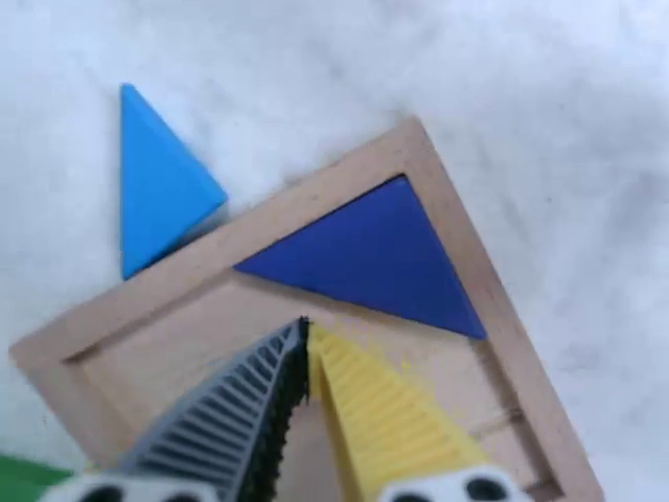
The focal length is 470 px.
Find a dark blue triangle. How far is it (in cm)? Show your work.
Location: (367, 257)
Opposite edges: (359, 305), (394, 177)
Apparent size = √((394 − 359)² + (305 − 177)²) = 133 px
Real size ≈ 3.3 cm
Depth = focal length × real size / apparent size = 470 × 3.3 / 133 = 11.7 cm
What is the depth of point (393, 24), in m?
0.115
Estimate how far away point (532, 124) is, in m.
0.121
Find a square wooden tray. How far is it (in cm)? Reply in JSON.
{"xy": [460, 219], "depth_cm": 11.6}
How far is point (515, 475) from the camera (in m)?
0.139
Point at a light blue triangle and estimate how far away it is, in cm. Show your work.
Location: (157, 183)
Opposite edges: (120, 181), (214, 180)
Apparent size = √((214 − 120)² + (181 − 180)²) = 94 px
Real size ≈ 2.2 cm
Depth = focal length × real size / apparent size = 470 × 2.2 / 94 = 11.0 cm
